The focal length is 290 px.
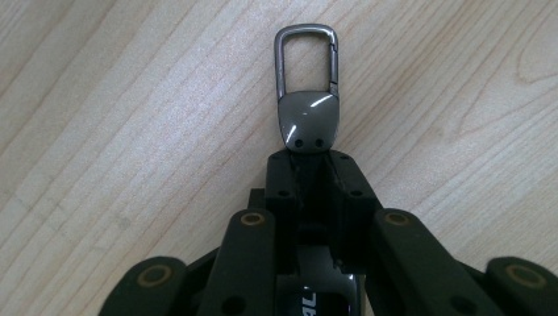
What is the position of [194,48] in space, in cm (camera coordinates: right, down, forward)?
(-2.9, -3.8, 9.8)

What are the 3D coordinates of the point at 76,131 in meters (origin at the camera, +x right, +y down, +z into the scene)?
(-0.073, -0.010, 0.103)

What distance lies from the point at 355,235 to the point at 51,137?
11.1cm

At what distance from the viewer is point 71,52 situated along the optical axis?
97 millimetres

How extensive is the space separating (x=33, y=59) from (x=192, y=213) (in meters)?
0.077

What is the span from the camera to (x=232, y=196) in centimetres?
11.0

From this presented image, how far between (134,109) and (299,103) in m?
0.061

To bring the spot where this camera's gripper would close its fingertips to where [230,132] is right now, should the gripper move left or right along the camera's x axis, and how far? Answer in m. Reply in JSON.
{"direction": "left", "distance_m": 0.028}

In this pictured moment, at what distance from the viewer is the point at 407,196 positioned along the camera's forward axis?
0.111m

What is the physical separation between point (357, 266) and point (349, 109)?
0.054 meters

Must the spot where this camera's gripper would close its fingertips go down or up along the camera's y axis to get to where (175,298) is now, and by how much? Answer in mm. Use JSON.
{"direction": "down", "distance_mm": 20}

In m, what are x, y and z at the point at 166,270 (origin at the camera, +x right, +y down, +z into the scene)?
(-0.023, 0.024, 0.059)

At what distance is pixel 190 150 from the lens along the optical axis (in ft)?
0.347

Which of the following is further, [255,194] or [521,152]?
[521,152]

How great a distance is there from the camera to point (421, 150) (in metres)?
0.107

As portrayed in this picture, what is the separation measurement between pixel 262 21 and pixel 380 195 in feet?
0.254

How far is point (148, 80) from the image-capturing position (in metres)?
0.100

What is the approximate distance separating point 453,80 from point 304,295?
91 mm

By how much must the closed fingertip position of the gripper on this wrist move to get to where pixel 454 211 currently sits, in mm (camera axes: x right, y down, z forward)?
(60, 15, 0)

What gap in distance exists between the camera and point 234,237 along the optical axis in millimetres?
64

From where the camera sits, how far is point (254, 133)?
105mm

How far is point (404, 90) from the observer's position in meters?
0.103

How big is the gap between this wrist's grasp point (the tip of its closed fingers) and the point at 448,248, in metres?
0.067
